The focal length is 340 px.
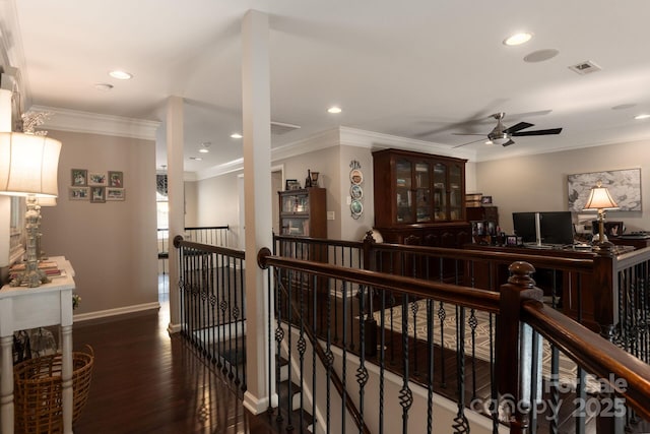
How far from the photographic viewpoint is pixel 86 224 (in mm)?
4008

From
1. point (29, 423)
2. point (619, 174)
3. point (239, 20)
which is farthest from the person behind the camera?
point (619, 174)

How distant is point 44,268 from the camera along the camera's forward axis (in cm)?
214

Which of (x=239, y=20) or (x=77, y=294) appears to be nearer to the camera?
(x=239, y=20)

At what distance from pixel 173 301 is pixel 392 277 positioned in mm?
2952

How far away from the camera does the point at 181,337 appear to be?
3338 mm

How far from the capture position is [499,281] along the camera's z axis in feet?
14.0

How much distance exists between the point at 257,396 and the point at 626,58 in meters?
3.85

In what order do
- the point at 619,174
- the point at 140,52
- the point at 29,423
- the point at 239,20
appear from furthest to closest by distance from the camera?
the point at 619,174, the point at 140,52, the point at 239,20, the point at 29,423

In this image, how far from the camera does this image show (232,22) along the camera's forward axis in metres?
2.20

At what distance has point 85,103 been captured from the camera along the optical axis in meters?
3.65

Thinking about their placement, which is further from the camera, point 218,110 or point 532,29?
point 218,110

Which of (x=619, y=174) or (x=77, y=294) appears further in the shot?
(x=619, y=174)

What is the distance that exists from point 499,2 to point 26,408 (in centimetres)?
339

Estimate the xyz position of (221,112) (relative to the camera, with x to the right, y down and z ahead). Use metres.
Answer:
(-1.24, -1.25, 4.09)

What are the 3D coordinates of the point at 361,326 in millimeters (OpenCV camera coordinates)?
(157, 478, 1485)

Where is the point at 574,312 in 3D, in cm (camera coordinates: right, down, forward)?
(266, 102, 363)

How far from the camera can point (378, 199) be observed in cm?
543

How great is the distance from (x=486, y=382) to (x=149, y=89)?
3931mm

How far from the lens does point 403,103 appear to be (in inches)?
154

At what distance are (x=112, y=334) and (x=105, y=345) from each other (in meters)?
0.31

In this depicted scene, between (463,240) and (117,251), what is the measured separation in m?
5.42

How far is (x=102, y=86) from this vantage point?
318 cm
